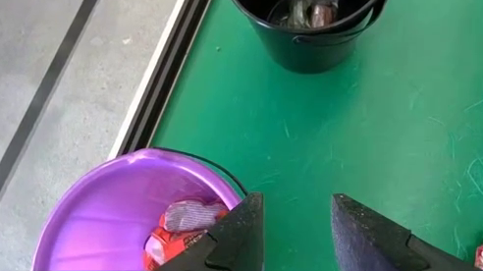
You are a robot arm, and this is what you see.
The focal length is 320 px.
Q1. does the tool need to go right to center on the purple bowl at <111, 212>
Options: No | Yes
A1. No

Q2. What is the depth gap between the gripper fingertips and the purple bowl at <111, 212>, along the approach direction only?
Options: 139 mm | 291 mm | 67 mm
A2. 139 mm

Q3. how much up/down does the arm need to go, in the gripper's frame, to face the purple bowl at <111, 212> straight on
Options: 86 mm down | 86 mm up
A3. 86 mm down

